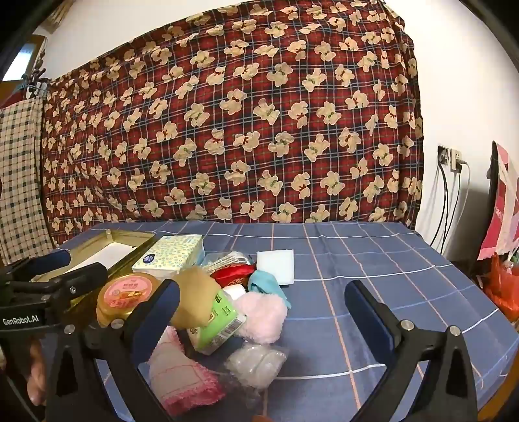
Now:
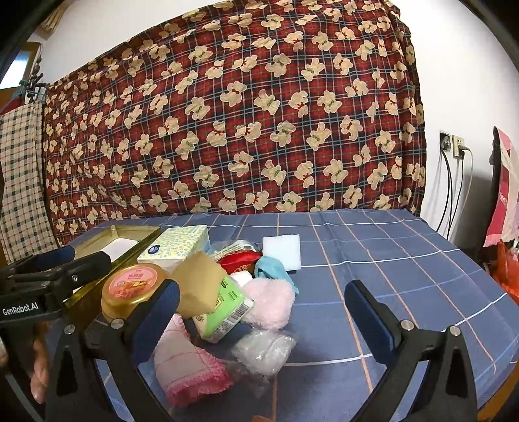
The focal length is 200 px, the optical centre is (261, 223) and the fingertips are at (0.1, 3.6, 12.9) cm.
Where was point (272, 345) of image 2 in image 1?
[263, 360]
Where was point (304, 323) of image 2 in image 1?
[295, 337]
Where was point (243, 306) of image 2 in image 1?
[236, 321]
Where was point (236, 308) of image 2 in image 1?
[229, 323]
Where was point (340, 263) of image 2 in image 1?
[332, 278]
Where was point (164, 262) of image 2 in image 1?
[159, 272]
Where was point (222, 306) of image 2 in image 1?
[215, 320]
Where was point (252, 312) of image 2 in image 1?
[245, 327]
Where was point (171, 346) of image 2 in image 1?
[166, 358]
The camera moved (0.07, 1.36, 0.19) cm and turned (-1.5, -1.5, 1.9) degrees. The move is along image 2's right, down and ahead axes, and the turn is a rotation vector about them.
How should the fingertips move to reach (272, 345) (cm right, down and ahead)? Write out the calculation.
In image 1: (263, 360)
Lens distortion: too large to triangulate
Depth by eye ≈ 16.6 cm
Right of the camera ≈ 1.0 cm
Down from the camera ≈ 11.7 cm
Offset = (right, down, depth) − fingertips = (1.0, 11.7, 16.6) − (0.1, 3.6, 12.9) = (0.9, 8.1, 3.7) cm
Is that point where the fingertips would close? no
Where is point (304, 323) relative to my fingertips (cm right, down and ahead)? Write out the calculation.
In image 1: (295, 337)
Lens distortion: too large to triangulate
Depth by eye ≈ 21.3 cm
Right of the camera ≈ 5.1 cm
Down from the camera ≈ 11.9 cm
Offset = (right, down, depth) − fingertips = (5.1, 11.9, 21.3) − (0.1, 3.6, 12.9) = (5.0, 8.3, 8.4) cm
Is that point where the fingertips would close? no
